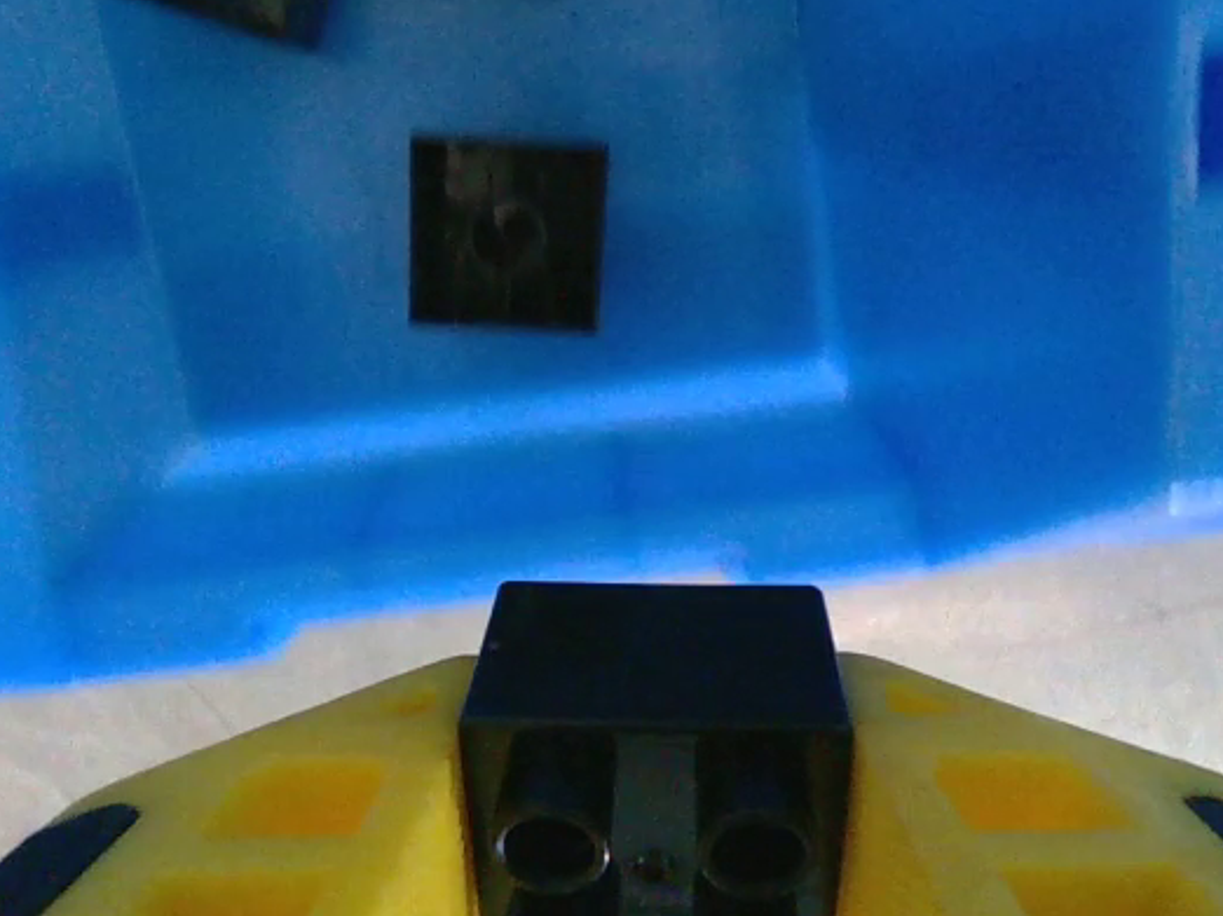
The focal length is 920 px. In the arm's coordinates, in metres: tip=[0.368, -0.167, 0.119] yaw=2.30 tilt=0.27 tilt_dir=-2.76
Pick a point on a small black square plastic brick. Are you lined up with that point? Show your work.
Small black square plastic brick: at (657, 666)
Going straight down, the gripper lands at: (655, 707)
Error right in the image ≈ -0.001 m
Error up in the image ≈ 0.012 m
Image right, in the arm's axes = (cos(yaw), sin(yaw)) = (cos(2.30), sin(2.30)) = (-0.666, 0.746)
Image up, in the arm's axes = (-sin(yaw), cos(yaw)) = (-0.746, -0.666)
Move = error right · image right + error up · image up = -0.001 · (-0.666, 0.746) + 0.012 · (-0.746, -0.666) = (-0.008, -0.009) m
Target = tip + move = (0.368, -0.167) + (-0.008, -0.009) = (0.360, -0.176) m
Distance to move = √((-0.008)² + (-0.009)²) = 0.012 m
Lined up (within 0.02 m)? 0.012 < 0.02, so yes
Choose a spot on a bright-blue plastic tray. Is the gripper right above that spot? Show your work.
Bright-blue plastic tray: at (989, 146)
Going straight down, the gripper lands at: (655, 707)
Error right in the image ≈ 0.040 m
Error up in the image ≈ 0.055 m
Image right, in the arm's axes = (cos(yaw), sin(yaw)) = (cos(2.30), sin(2.30)) = (-0.666, 0.746)
Image up, in the arm's axes = (-sin(yaw), cos(yaw)) = (-0.746, -0.666)
Move = error right · image right + error up · image up = 0.040 · (-0.666, 0.746) + 0.055 · (-0.746, -0.666) = (-0.068, -0.007) m
Target = tip + move = (0.368, -0.167) + (-0.068, -0.007) = (0.300, -0.174) m
Distance to move = √((-0.068)² + (-0.007)²) = 0.068 m
Lined up (within 0.02 m)? 0.068 ≥ 0.02, so no
